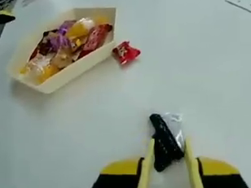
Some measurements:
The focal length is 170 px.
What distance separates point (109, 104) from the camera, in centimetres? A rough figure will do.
19
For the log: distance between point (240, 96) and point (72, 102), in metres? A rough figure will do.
0.20
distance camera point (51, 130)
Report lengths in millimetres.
185
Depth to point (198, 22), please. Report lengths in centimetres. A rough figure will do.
27
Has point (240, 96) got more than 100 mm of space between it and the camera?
Yes.
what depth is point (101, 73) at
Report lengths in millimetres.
226
